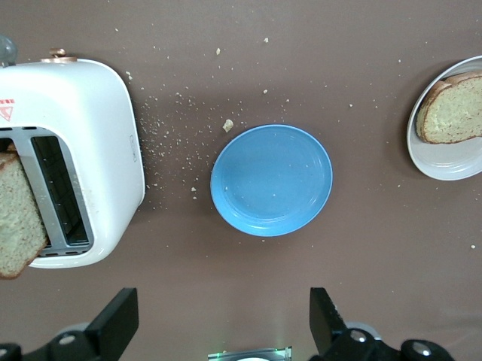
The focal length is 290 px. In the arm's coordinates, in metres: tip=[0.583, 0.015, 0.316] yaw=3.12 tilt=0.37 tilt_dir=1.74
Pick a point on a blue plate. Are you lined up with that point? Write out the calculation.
Blue plate: at (272, 177)
Going straight down, the gripper lands at: (220, 133)
Gap right in the image ≈ 0.082 m
Gap up in the image ≈ -0.075 m
Image right, in the arm's axes = (cos(yaw), sin(yaw)) = (cos(3.12), sin(3.12)) = (-1.000, 0.022)
Image up, in the arm's axes = (-sin(yaw), cos(yaw)) = (-0.022, -1.000)
Move = gap right × image right + gap up × image up = 0.082 × (-1.000, 0.022) + (-0.075) × (-0.022, -1.000) = (-0.080, 0.077) m
Goal = tip + move = (0.583, 0.015) + (-0.080, 0.077) = (0.503, 0.092) m
Length of the move = √((-0.080)² + 0.077²) = 0.111 m
Lined up (within 0.02 m)? 0.111 ≥ 0.02, so no
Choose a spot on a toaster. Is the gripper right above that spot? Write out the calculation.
Toaster: at (68, 114)
Going straight down, the gripper lands at: (220, 133)
Gap right in the image ≈ -0.141 m
Gap up in the image ≈ 0.070 m
Image right, in the arm's axes = (cos(yaw), sin(yaw)) = (cos(3.12), sin(3.12)) = (-1.000, 0.022)
Image up, in the arm's axes = (-sin(yaw), cos(yaw)) = (-0.022, -1.000)
Move = gap right × image right + gap up × image up = -0.141 × (-1.000, 0.022) + 0.070 × (-0.022, -1.000) = (0.139, -0.073) m
Goal = tip + move = (0.583, 0.015) + (0.139, -0.073) = (0.722, -0.058) m
Length of the move = √(0.139² + (-0.073)²) = 0.157 m
Lined up (within 0.02 m)? 0.157 ≥ 0.02, so no
